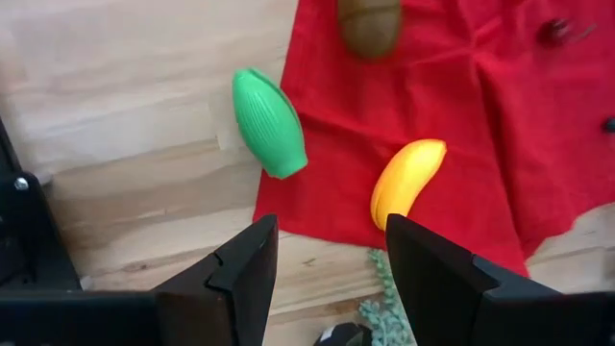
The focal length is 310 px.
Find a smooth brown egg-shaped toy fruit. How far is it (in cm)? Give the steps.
Pixel: (368, 17)
Opposite edges: (340, 29), (400, 29)
Span in pixels = 400 - 340 = 60 px
True span ≈ 4.4 cm
Distance = focal length · true span / span in pixels = 310 · 4.4 / 60 = 22.7 cm
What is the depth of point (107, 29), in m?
0.253
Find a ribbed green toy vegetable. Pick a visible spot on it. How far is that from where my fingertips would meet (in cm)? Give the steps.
Where the fingertips would meet: pixel (338, 230), depth ≈ 11.0 cm
Ribbed green toy vegetable: pixel (267, 119), depth ≈ 23.5 cm
Forward = object depth - fingertip depth = 23.5 - 11.0 = 12.5 cm
Right of the fingertips ≈ -4.2 cm
Down from the fingertips ≈ -6.1 cm
Distance = √(forward² + right² + down²) = √(12.5² + (-4.2)² + (-6.1)²) = 14.5 cm
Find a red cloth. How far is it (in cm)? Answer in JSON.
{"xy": [485, 90], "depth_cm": 27.2}
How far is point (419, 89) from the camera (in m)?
0.274
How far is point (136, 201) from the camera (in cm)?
28.5
